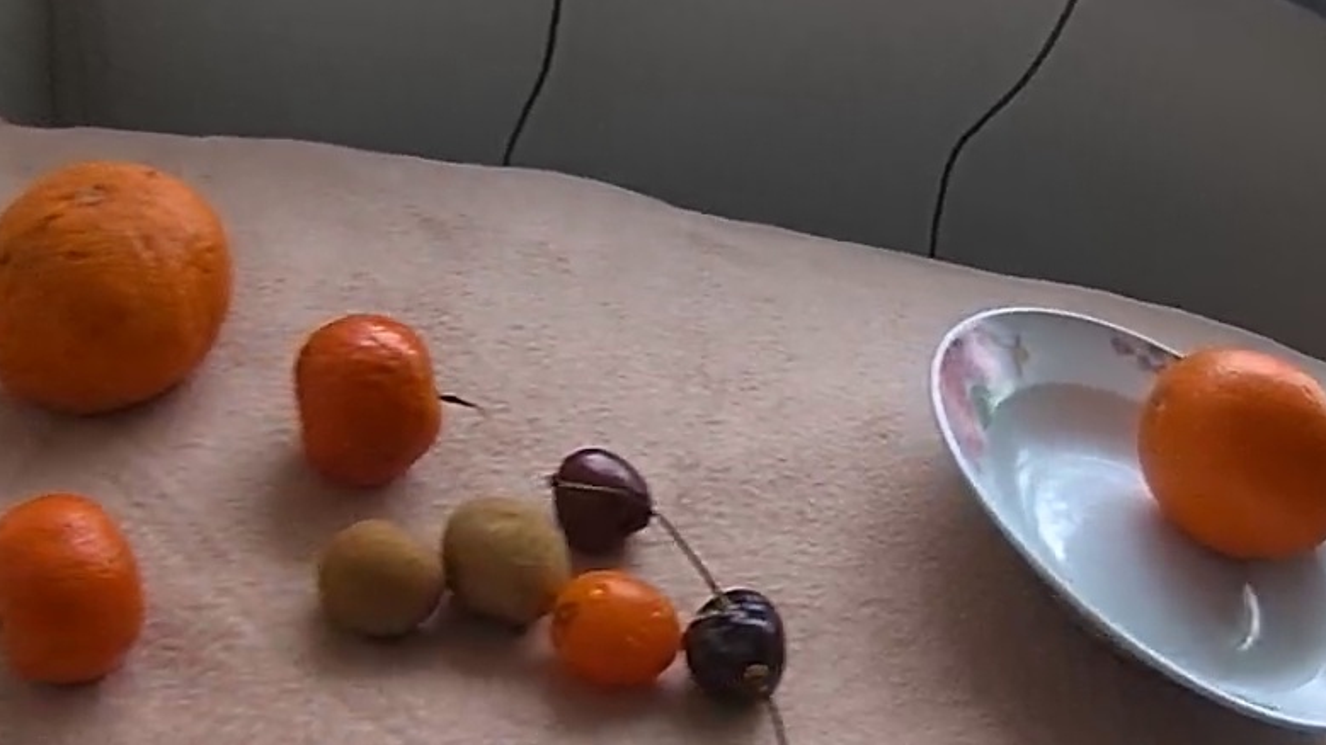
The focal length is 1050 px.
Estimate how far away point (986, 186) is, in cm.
54.2
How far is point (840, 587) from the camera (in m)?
0.262
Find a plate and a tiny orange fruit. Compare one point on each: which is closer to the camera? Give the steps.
Plate: pixel (1039, 400), depth ≈ 32.2 cm
Tiny orange fruit: pixel (613, 621), depth ≈ 21.4 cm
Depths: 21.4 < 32.2
Answer: tiny orange fruit
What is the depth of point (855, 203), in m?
0.547
